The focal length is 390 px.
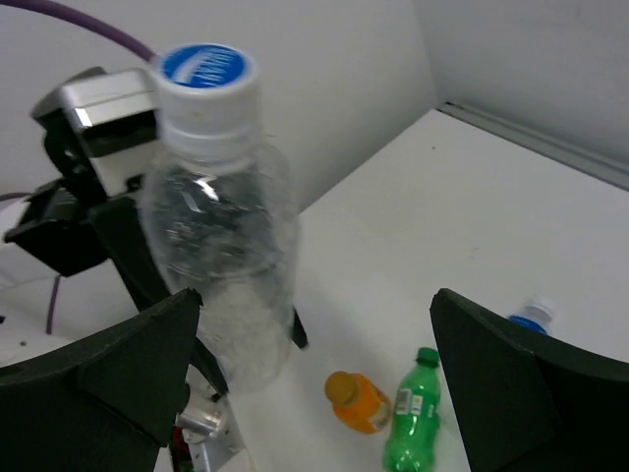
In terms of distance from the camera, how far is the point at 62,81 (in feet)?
1.959

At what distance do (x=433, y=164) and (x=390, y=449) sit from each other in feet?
1.752

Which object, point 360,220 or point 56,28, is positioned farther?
point 360,220

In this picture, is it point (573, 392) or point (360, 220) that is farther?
point (360, 220)

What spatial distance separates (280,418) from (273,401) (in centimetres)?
3.1

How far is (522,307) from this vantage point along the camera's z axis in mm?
542

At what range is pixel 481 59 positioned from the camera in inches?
30.17

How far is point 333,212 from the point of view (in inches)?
32.28

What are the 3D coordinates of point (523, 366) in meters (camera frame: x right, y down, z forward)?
(0.044, 0.027, 0.083)

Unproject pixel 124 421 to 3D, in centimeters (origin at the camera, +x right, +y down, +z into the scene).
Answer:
(-4.7, 4.3, 9.2)

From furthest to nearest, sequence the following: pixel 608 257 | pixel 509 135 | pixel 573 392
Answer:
pixel 509 135 → pixel 608 257 → pixel 573 392

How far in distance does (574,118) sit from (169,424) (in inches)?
30.53

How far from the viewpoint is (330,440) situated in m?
0.545

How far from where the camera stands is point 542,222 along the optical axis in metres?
0.604

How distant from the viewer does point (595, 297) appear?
1.666 ft

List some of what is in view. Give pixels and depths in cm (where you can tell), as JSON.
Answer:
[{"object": "orange bottle", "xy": [359, 401], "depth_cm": 46.7}, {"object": "clear bottle", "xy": [215, 227]}]

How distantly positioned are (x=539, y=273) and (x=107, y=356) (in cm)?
59.8

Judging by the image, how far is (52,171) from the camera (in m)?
0.652
